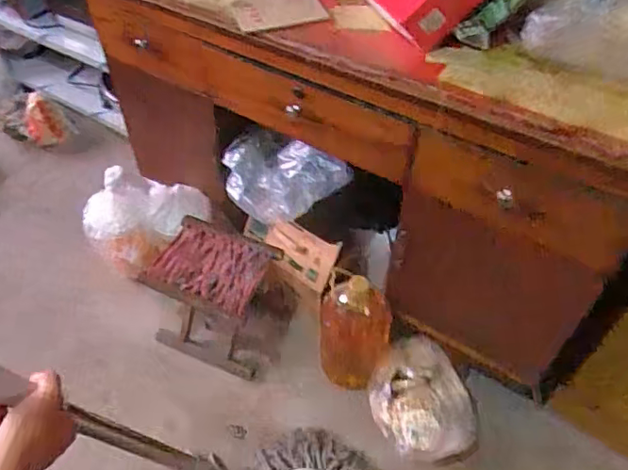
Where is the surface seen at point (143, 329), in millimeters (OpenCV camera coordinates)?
(-482, 261, 1517)

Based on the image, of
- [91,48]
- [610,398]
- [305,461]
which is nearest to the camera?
[610,398]

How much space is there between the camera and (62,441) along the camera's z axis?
1.870 feet

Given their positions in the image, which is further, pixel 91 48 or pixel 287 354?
pixel 91 48

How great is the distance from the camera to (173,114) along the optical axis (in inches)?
56.17

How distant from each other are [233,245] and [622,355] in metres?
0.847

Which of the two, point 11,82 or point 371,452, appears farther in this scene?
point 11,82

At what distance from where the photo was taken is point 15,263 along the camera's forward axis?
1.625 metres

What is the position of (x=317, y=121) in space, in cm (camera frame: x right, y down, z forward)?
(0.5, -23.4, 108.4)

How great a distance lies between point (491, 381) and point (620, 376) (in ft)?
0.880

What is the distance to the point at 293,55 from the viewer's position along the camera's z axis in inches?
38.89

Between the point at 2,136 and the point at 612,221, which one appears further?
the point at 2,136

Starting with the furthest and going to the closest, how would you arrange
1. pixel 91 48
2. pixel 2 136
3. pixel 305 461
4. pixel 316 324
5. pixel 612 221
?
1. pixel 2 136
2. pixel 91 48
3. pixel 316 324
4. pixel 305 461
5. pixel 612 221

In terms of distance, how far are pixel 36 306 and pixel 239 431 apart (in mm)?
715

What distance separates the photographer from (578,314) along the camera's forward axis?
1066 mm

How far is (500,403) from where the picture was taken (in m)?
1.270

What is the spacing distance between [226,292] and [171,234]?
0.883 feet

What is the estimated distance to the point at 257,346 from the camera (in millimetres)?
1443

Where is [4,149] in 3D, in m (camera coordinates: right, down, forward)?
(-1.181, -0.326, 1.944)

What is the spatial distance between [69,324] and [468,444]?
109.5 cm

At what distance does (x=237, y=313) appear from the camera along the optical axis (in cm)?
126.1

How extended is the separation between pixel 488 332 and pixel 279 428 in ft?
1.780

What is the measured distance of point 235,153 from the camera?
1.313m
